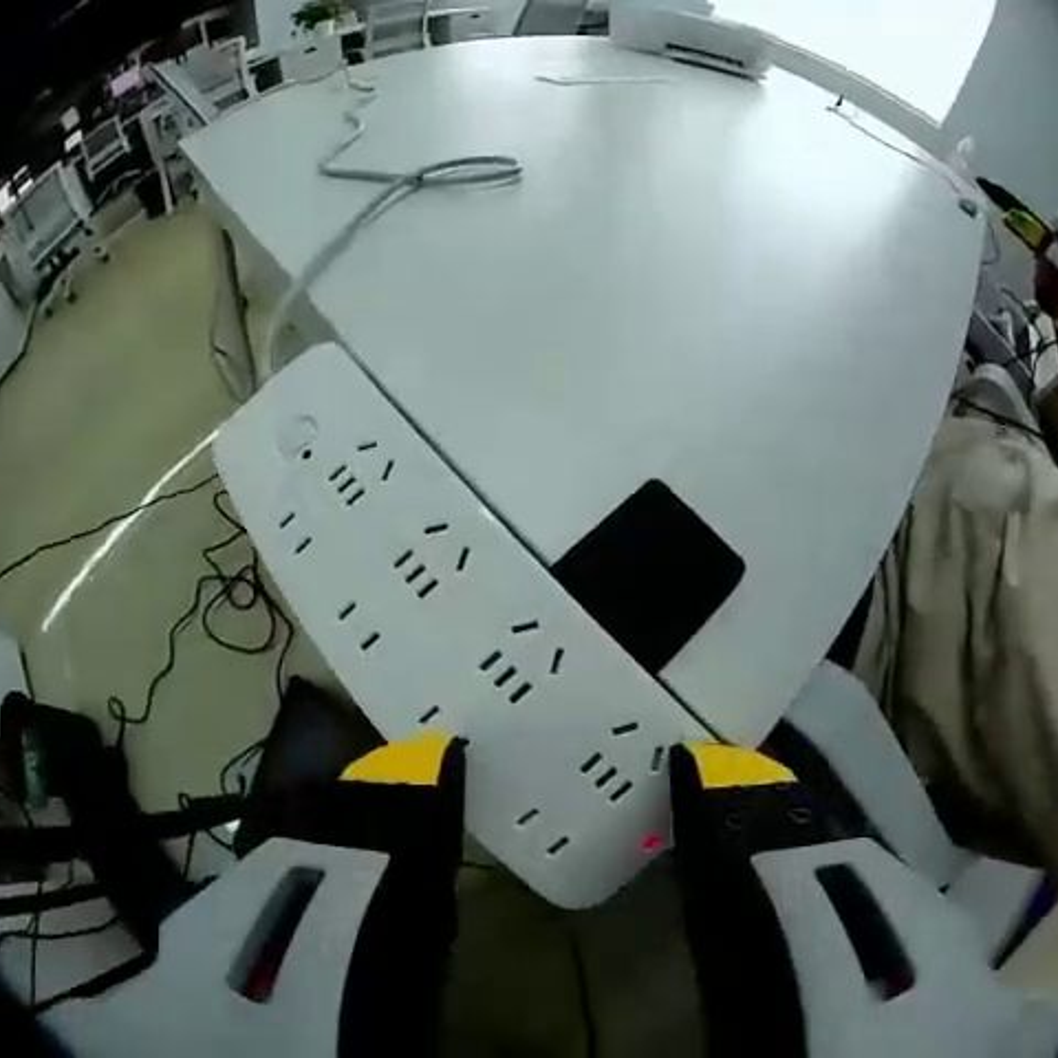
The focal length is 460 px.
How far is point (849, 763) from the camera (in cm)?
21.5
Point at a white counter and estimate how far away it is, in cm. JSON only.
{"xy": [662, 287], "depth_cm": 21.6}
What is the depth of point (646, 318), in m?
0.205
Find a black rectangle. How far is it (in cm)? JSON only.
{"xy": [649, 576], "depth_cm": 15.6}
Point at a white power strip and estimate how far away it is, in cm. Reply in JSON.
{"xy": [441, 596], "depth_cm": 13.6}
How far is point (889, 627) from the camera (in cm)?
29.7
